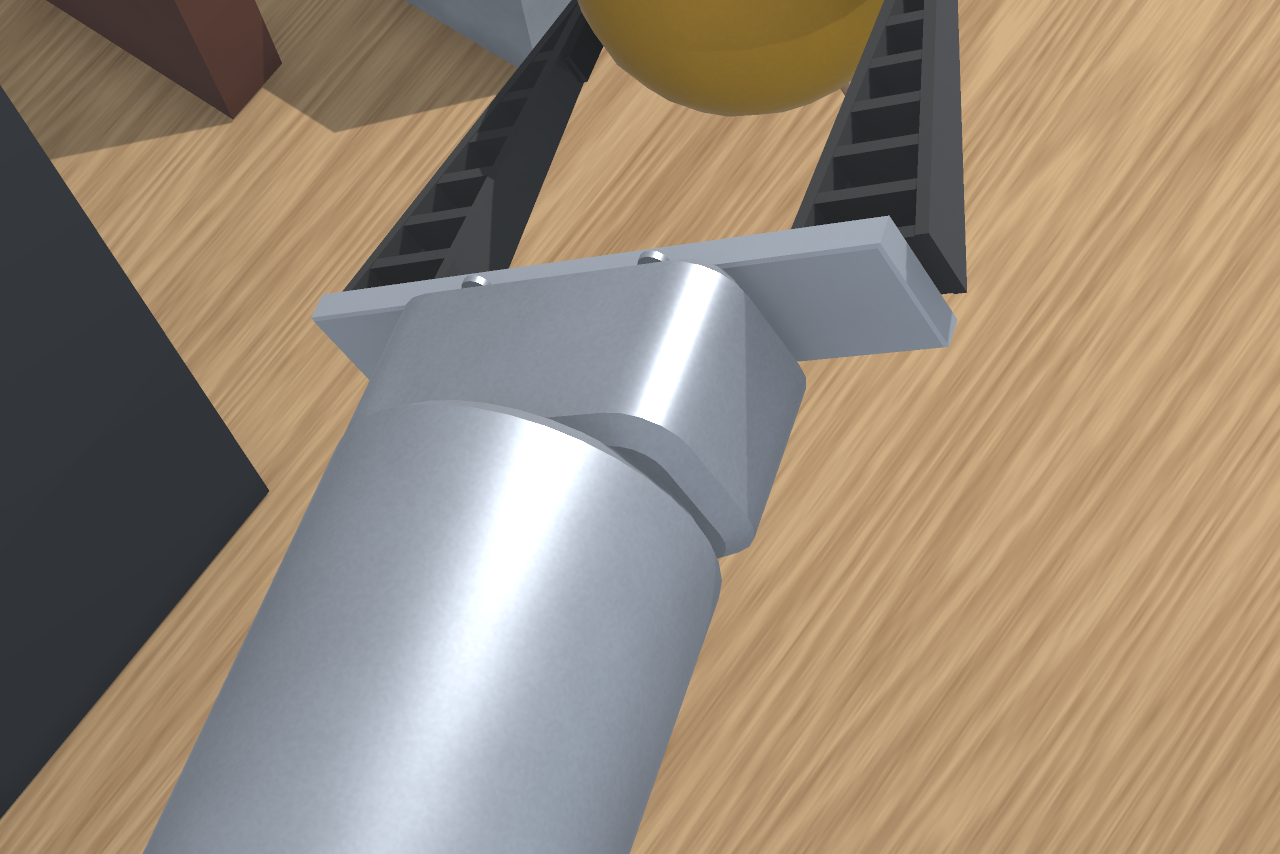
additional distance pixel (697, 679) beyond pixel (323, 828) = 3.7 feet
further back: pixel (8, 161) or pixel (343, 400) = pixel (343, 400)
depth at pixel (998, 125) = 5.0 feet
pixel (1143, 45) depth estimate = 5.0 feet
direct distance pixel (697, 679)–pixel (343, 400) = 1.0 feet
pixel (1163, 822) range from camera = 4.4 feet
